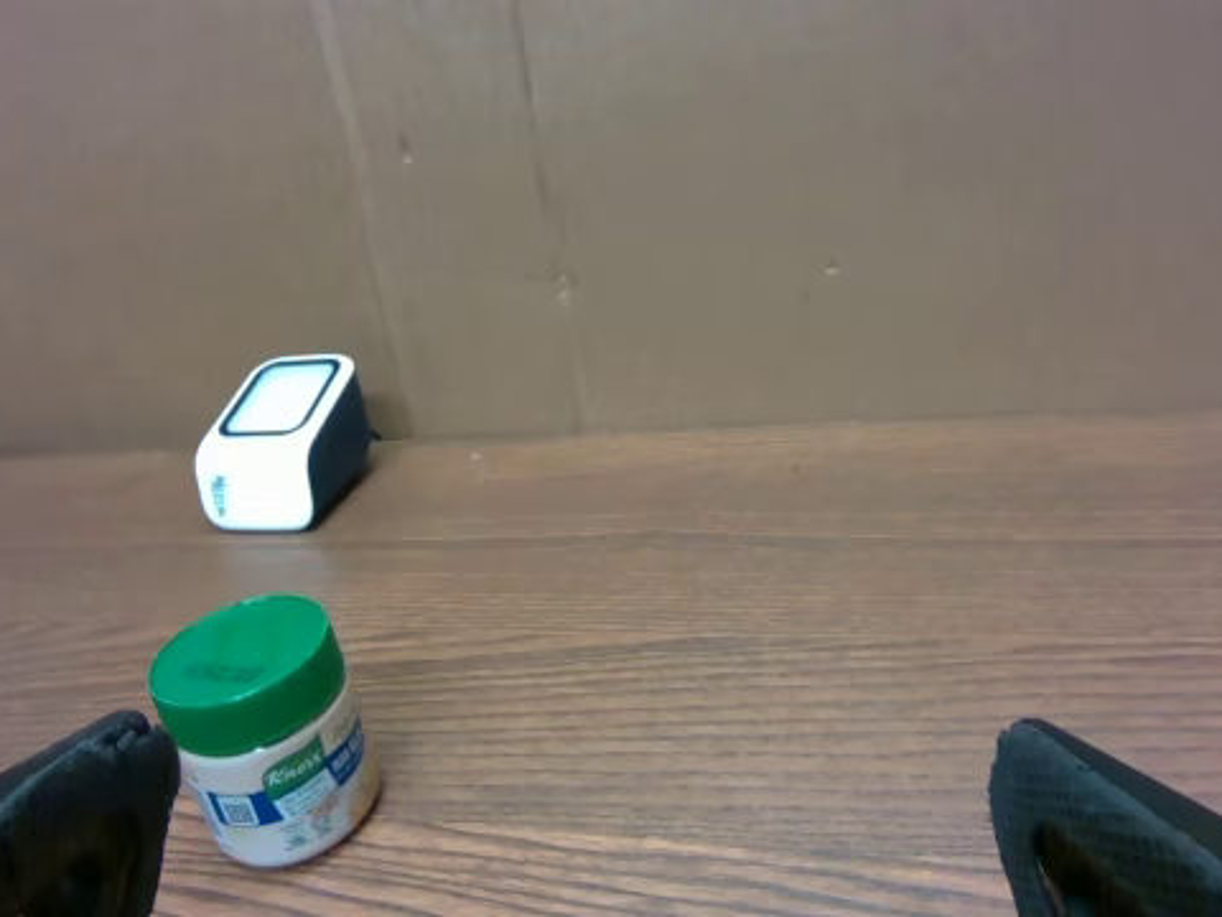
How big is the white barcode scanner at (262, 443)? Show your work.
Physical span ≈ 11.5 cm
Edge pixels: (202, 443), (367, 443)
Span in the image = 367 − 202 = 165 px
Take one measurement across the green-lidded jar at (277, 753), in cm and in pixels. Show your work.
Physical span ≈ 9.9 cm
Edge pixels: (221, 608), (315, 851)
Span in the image = √((315 − 221)² + (851 − 608)²) = 261 px
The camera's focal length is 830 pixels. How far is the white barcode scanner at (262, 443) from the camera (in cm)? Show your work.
Depth = focal length × physical span / span in the image = 830 × 11.5 / 165 = 57.8 cm
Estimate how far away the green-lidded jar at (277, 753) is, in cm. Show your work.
Depth = focal length × physical span / span in the image = 830 × 9.9 / 261 = 31.5 cm
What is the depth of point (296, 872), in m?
0.312
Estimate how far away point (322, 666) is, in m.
0.301
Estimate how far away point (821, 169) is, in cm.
54.7
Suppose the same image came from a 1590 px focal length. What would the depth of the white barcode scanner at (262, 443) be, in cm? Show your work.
Depth = focal length × physical span / span in the image = 1590 × 11.5 / 165 = 110.8 cm
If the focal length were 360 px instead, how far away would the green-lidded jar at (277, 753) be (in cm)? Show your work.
Depth = focal length × physical span / span in the image = 360 × 9.9 / 261 = 13.7 cm
